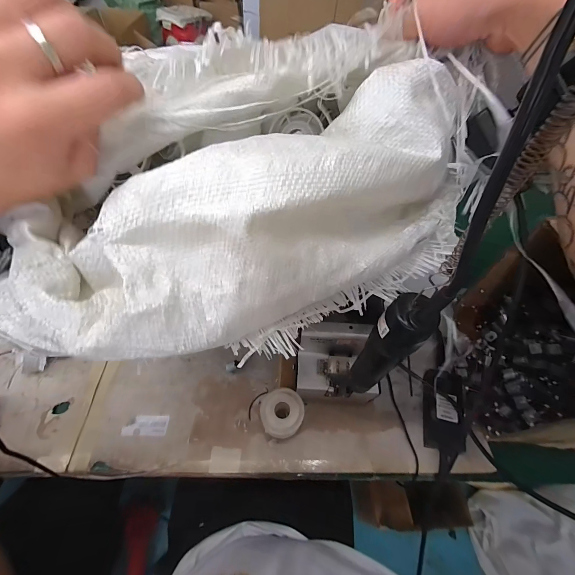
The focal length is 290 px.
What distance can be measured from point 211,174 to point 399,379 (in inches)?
19.09

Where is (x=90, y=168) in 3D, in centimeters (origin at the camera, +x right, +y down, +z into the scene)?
(-13.0, -7.8, 19.2)

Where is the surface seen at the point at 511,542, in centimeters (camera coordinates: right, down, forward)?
(74.9, 85.2, 97.2)

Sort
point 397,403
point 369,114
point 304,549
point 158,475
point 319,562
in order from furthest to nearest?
point 397,403 > point 158,475 > point 304,549 > point 319,562 > point 369,114

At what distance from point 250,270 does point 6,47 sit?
0.481 feet

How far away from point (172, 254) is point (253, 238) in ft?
0.18

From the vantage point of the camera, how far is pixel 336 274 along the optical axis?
195 millimetres

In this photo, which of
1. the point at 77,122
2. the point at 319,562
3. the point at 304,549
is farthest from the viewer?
the point at 304,549

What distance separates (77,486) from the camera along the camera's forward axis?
1.885 feet

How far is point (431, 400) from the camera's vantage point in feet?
1.57

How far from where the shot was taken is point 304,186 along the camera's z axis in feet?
0.53

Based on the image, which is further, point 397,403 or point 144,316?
point 397,403

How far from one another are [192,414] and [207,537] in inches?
8.85

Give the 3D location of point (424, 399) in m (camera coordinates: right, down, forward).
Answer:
(0.234, 0.191, 0.499)

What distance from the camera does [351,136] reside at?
0.696 feet

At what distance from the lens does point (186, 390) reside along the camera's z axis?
490 mm

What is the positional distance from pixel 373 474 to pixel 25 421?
0.55 meters

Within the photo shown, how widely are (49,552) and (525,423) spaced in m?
0.81

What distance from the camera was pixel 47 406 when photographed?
0.47 m

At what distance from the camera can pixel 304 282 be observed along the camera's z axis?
185 mm

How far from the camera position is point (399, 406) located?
48.6cm

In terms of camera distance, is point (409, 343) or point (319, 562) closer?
point (409, 343)

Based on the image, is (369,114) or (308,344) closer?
(369,114)
